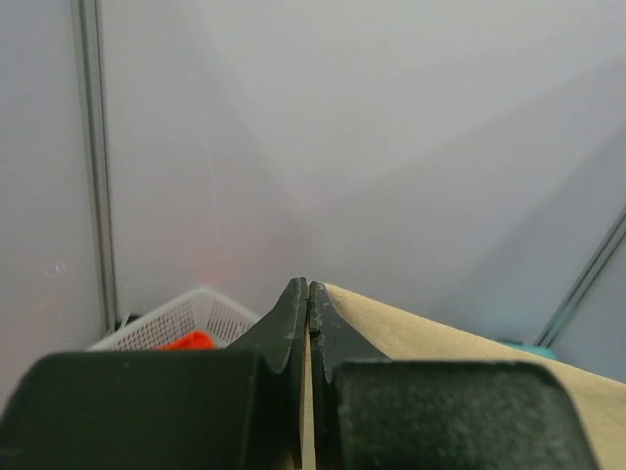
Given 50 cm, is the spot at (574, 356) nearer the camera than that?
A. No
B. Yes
A
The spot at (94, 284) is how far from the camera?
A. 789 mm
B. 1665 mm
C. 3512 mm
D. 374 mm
A
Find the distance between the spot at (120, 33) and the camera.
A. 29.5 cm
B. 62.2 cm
B
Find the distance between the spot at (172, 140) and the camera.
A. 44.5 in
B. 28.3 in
B
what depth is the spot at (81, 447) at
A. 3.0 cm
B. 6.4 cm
A
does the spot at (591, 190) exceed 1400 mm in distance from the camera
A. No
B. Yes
A
